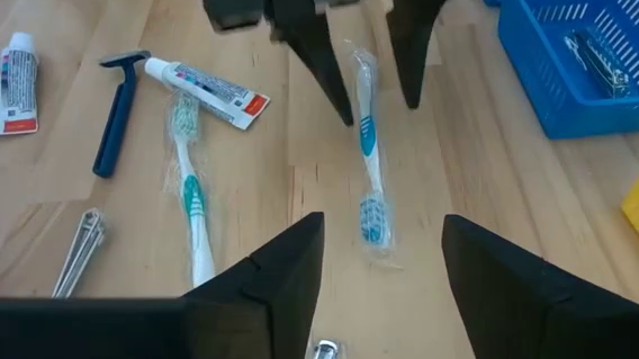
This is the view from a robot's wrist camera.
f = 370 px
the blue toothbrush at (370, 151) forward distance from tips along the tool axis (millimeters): 151
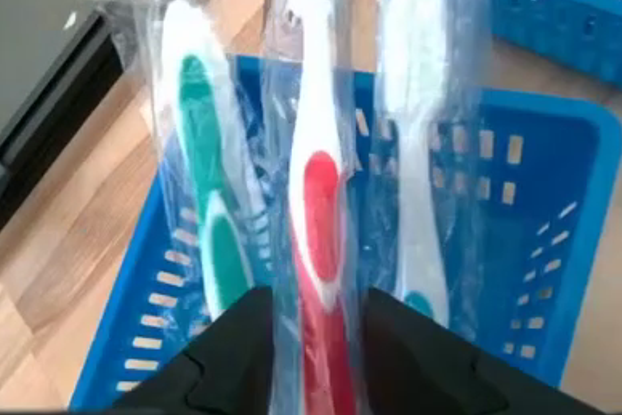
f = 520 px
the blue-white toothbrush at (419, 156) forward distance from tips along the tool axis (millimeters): 10
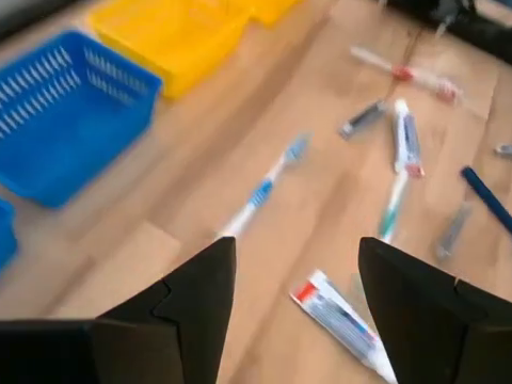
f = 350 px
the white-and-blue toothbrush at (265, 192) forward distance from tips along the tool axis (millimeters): 221
